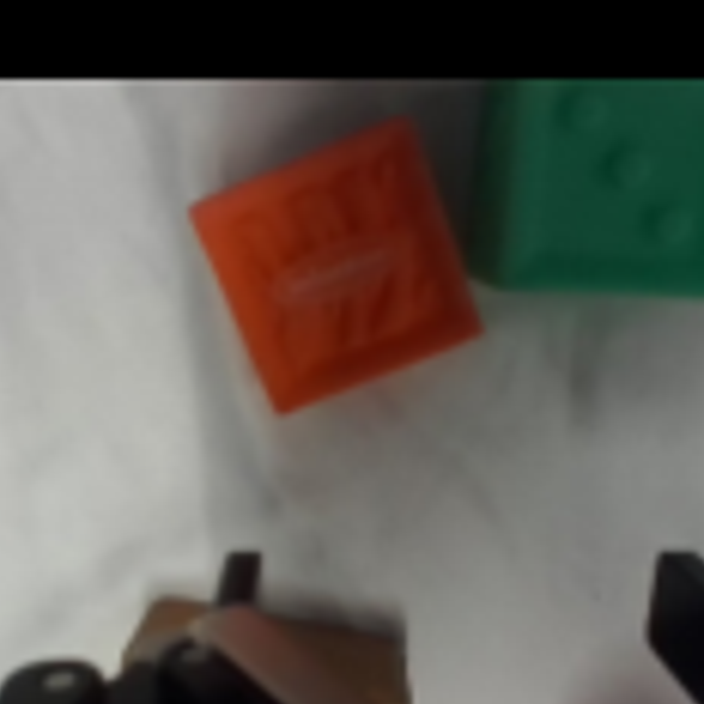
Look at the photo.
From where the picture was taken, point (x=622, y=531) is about 23.6 cm away.
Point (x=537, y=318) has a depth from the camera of 22.8 cm.
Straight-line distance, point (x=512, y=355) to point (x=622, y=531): 6.9 cm.
